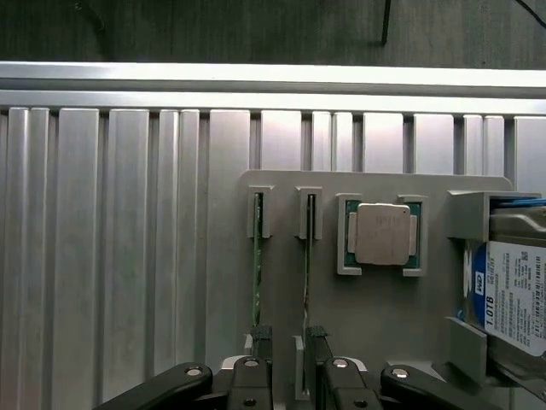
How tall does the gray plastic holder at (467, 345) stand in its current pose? 4 cm
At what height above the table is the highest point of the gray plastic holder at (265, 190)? 3 cm
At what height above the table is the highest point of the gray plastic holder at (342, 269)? 2 cm
